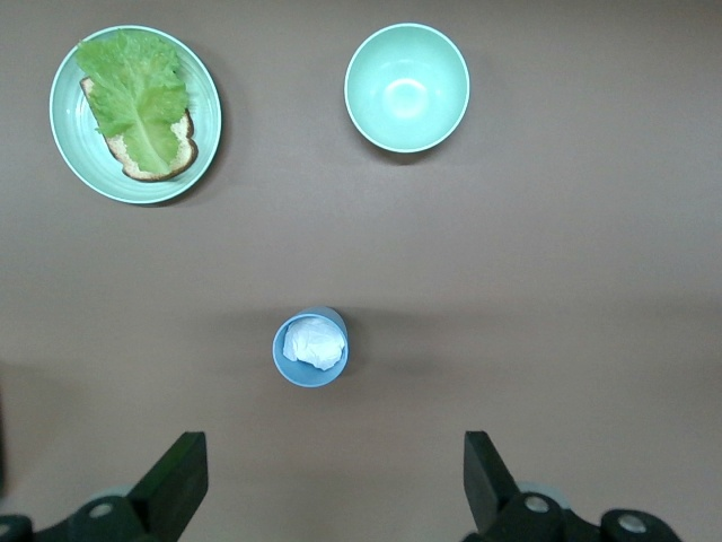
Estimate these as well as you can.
lens-to-spot at pixel (659,190) distance ... 0.53 metres
estimated depth of the spot at pixel (622,131) ... 0.52 metres
camera depth of the spot at pixel (71,216) ... 0.54 metres
the spot at pixel (634,103) depth estimate ... 0.52 metres
